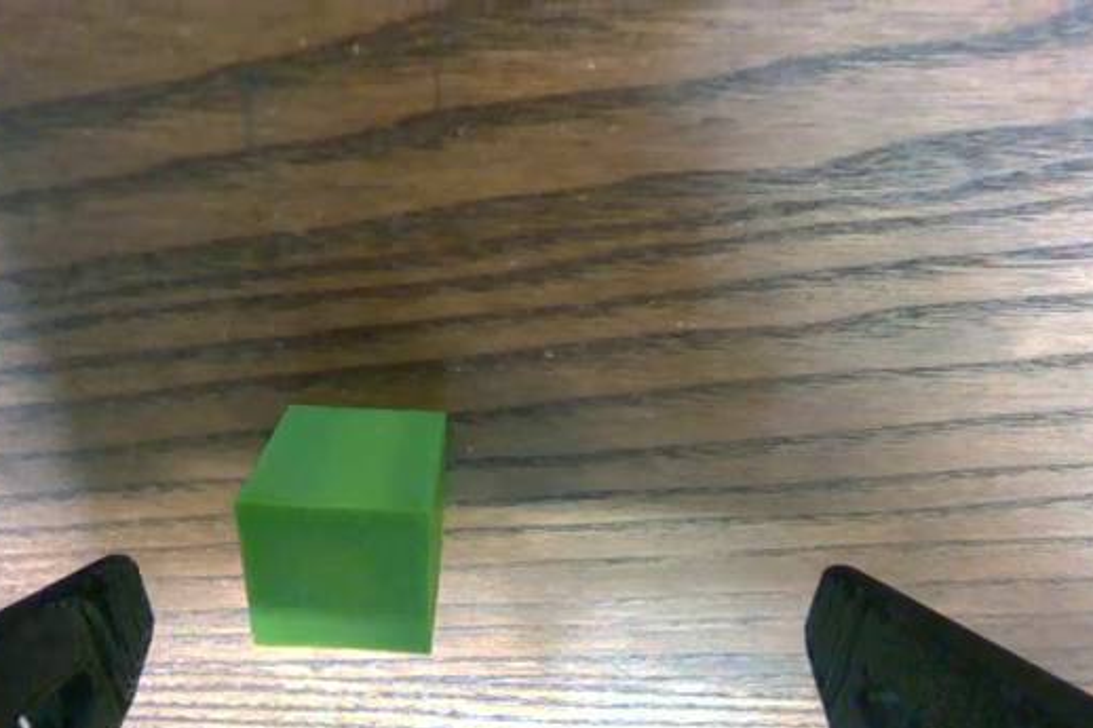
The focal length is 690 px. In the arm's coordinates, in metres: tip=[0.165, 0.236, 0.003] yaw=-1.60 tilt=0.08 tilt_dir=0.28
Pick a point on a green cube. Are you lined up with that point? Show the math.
Green cube: at (342, 526)
Where the gripper would land: (480, 513)
Gap right in the picture ≈ -0.016 m
Gap up in the picture ≈ 0.016 m
Picture right, in the arm's axes = (cos(yaw), sin(yaw)) = (cos(-1.60), sin(-1.60)) = (-0.029, -1.000)
Picture up, in the arm's axes = (-sin(yaw), cos(yaw)) = (1.000, -0.029)
Move = gap right × picture right + gap up × picture up = -0.016 × (-0.029, -1.000) + 0.016 × (1.000, -0.029) = (0.016, 0.016) m
Goal = tip + move = (0.165, 0.236) + (0.016, 0.016) = (0.181, 0.252) m
Distance to move = √(0.016² + 0.016²) = 0.023 m
Lined up (within 0.02 m)? 0.023 ≥ 0.02, so no
